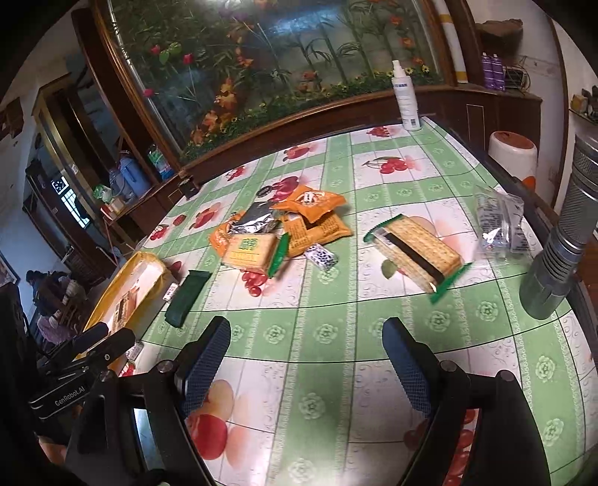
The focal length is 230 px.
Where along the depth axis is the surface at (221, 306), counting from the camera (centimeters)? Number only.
27.2
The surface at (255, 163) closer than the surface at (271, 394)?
No
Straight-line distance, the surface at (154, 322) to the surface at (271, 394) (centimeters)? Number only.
25.1
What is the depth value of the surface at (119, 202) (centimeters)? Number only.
150.0
